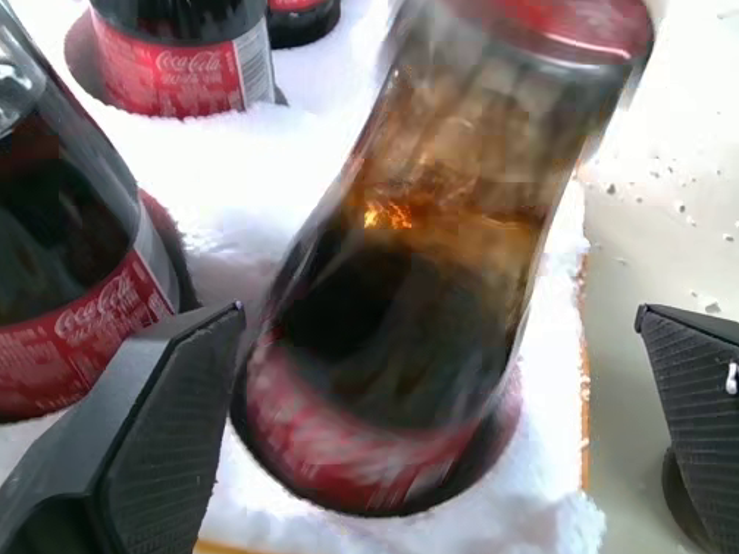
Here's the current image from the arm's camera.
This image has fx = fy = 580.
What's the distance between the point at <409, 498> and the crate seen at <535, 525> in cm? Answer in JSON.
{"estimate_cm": 2.6}
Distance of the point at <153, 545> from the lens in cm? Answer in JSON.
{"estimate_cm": 6.6}
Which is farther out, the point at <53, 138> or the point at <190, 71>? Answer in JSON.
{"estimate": "point at <190, 71>"}
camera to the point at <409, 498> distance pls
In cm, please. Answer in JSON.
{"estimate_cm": 11.0}
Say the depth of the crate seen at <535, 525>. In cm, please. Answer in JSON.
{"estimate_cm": 11.2}
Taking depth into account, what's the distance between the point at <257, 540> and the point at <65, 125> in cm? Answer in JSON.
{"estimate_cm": 7.7}
